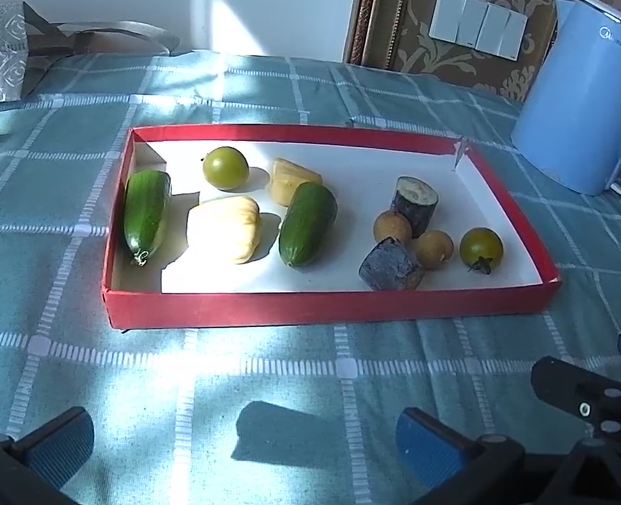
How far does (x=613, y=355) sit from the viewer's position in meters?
0.318

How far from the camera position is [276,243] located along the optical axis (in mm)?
324

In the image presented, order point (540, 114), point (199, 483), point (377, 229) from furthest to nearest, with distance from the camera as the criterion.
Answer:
1. point (540, 114)
2. point (377, 229)
3. point (199, 483)

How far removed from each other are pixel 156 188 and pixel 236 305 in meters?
0.108

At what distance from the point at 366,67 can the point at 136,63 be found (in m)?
0.328

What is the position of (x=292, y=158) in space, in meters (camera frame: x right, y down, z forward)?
(-0.015, -0.082, 0.398)

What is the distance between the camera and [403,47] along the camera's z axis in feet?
2.267

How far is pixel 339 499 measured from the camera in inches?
8.07

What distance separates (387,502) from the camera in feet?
0.680

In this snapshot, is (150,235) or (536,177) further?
(536,177)

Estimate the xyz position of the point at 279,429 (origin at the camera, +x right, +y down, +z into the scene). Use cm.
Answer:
(-1.5, 9.2, 22.8)

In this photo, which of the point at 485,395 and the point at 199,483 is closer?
the point at 199,483

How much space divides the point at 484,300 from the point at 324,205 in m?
0.127

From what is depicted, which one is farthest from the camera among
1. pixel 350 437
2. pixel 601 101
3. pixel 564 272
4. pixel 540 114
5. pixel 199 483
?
pixel 540 114

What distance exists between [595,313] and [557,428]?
5.52 inches

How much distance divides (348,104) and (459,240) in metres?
0.239

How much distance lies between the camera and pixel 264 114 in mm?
472

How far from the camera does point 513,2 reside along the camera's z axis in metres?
0.645

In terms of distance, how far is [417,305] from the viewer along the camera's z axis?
286 millimetres

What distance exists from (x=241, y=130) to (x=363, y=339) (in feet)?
0.689

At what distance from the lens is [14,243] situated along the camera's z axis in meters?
0.281

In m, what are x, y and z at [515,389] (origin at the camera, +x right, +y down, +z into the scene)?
(0.139, 0.086, 0.276)

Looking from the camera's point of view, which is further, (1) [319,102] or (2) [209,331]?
(1) [319,102]
